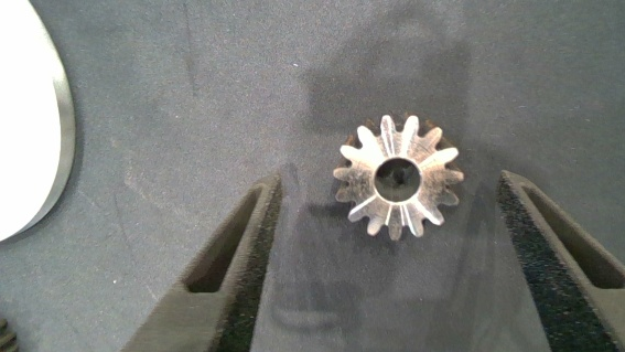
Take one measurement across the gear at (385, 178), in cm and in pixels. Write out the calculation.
True size ≈ 4.0 cm
Endpoints: (336, 178), (462, 178)
Apparent size = 462 - 336 = 126 px
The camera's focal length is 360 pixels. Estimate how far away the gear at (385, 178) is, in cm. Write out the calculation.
Distance = focal length × true size / apparent size = 360 × 4.0 / 126 = 11.4 cm
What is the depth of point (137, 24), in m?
0.135
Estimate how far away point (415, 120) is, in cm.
11.3
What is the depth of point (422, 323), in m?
0.165
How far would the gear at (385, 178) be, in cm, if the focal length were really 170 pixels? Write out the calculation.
Distance = focal length × true size / apparent size = 170 × 4.0 / 126 = 5.4 cm
